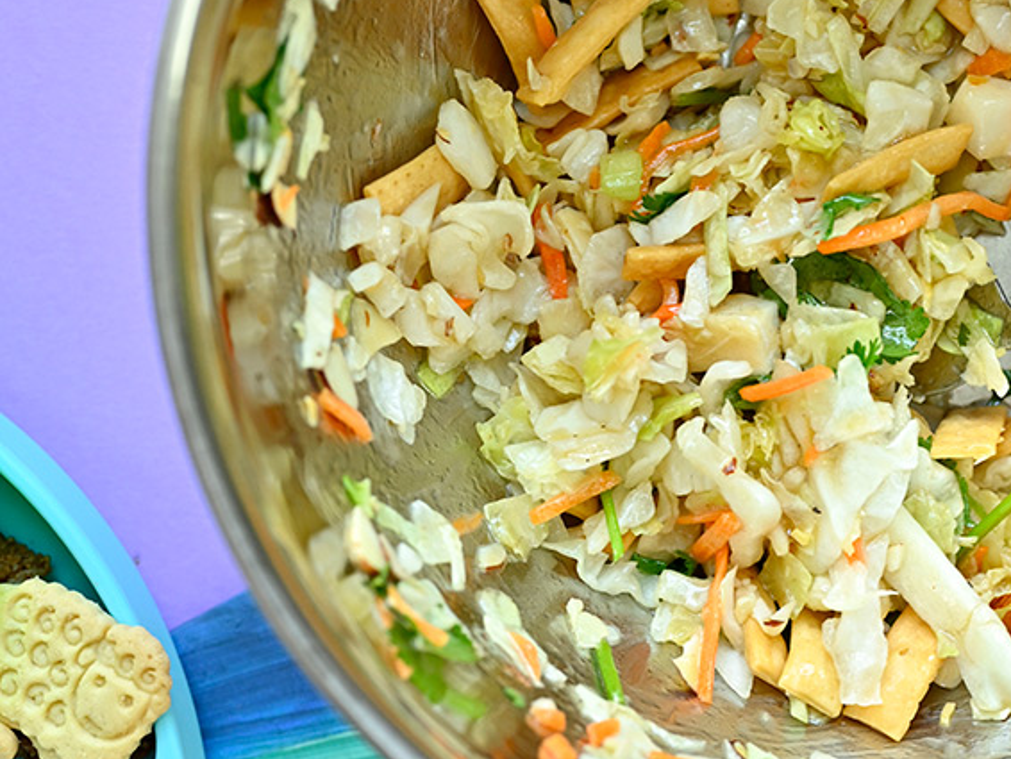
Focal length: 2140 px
[request] Between the point at (238, 252) and the point at (749, 674), which is further from where the shot was taken?
[reply] point at (749, 674)
[request] Tell me how far into the scene the point at (193, 654) sits, measured from the camera. (Unit: centimetres) Digits only.
[reply] 50.6
[request] Quick one: depth of the shredded carrot at (711, 631)? (Unit: centimetres) Digits only.
[reply] 47.2
[request] How far is the point at (31, 495) from where the picture was taken? (Unit: centimetres) Digits only.
[reply] 48.7
